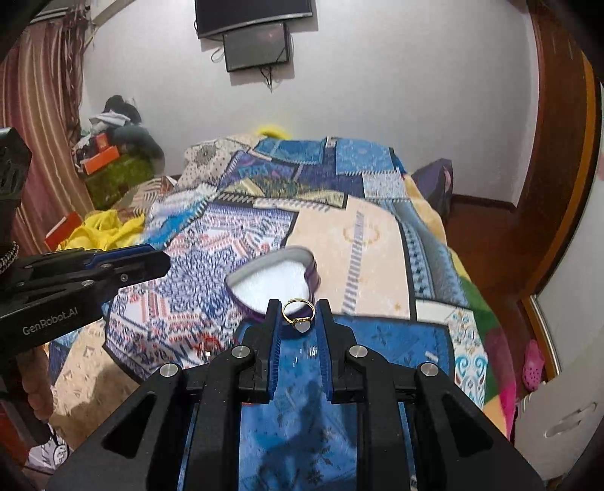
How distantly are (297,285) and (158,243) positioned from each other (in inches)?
10.46

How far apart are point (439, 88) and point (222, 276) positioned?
163.3 centimetres

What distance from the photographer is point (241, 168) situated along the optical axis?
25.75 inches

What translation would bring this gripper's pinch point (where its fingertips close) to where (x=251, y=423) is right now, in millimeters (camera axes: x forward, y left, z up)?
(12, 34, -98)

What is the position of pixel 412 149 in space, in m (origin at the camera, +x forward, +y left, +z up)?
(1.322, -0.793, 0.677)

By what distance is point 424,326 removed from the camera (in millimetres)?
190

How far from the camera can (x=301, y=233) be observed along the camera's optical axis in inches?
13.80

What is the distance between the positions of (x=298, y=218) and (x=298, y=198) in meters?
0.05

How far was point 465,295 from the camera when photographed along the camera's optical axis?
224mm

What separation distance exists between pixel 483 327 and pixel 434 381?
0.719ft

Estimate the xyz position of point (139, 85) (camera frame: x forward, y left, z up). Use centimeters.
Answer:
(116.3, 120.1, 128.1)

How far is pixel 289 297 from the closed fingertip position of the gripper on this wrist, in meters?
0.10

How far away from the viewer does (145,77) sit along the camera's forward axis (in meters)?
1.12

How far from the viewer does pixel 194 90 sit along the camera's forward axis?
1.23 meters

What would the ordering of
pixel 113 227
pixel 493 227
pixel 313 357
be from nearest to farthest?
pixel 313 357 < pixel 113 227 < pixel 493 227

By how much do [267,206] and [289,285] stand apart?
20.0cm

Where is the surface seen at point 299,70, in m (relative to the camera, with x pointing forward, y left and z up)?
(1.107, -0.032, 1.091)

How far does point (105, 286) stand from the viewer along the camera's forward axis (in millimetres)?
91

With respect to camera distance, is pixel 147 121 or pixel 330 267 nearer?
pixel 330 267

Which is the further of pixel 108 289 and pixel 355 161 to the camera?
pixel 355 161

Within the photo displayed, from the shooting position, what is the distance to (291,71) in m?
1.12

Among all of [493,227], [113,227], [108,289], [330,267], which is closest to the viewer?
[108,289]

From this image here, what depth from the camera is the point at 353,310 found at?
0.22 m

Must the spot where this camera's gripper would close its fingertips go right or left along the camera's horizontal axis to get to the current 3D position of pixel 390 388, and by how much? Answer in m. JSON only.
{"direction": "right", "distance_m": 0.027}

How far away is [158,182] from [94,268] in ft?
3.85

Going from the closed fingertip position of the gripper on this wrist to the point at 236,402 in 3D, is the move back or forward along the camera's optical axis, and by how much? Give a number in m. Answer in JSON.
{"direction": "back", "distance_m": 0.073}

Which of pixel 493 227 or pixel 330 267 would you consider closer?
pixel 330 267
